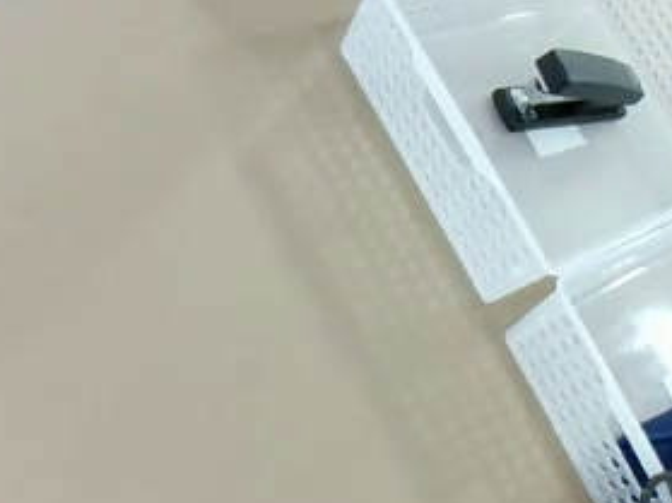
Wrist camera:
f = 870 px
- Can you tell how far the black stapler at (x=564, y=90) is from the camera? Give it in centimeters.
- Roughly 55.9 centimeters
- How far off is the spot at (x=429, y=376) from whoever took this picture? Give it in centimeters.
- Roughly 48.6 centimeters
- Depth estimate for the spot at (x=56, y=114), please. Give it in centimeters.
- Roughly 46.4 centimeters
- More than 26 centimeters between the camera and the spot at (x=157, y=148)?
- Yes
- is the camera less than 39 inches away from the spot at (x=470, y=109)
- Yes
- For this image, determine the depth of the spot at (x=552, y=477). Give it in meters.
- Roughly 0.490 meters
